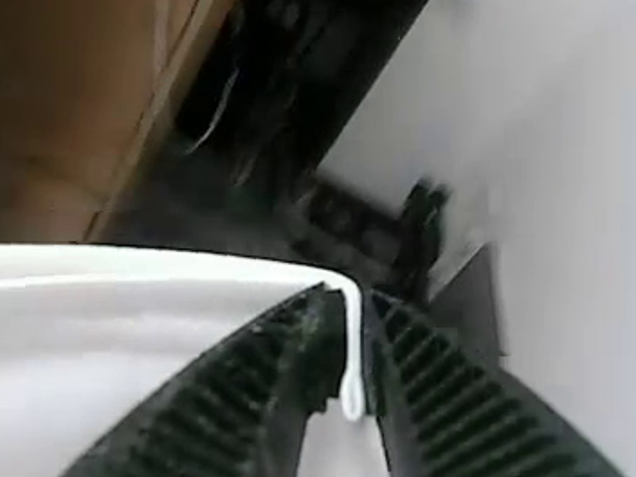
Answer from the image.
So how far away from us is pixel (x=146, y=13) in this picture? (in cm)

Approximately 80.0 centimeters.

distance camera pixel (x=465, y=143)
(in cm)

Approximately 113.5 centimeters.

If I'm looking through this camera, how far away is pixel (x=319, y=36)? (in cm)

Approximately 108.7 centimeters.

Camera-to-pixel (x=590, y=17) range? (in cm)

Approximately 94.6 centimeters.

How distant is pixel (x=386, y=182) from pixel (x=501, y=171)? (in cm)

Approximately 24.3 centimeters.

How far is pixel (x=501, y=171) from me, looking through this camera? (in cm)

Approximately 103.0 centimeters.

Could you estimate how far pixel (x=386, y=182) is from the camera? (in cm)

Approximately 123.4 centimeters.

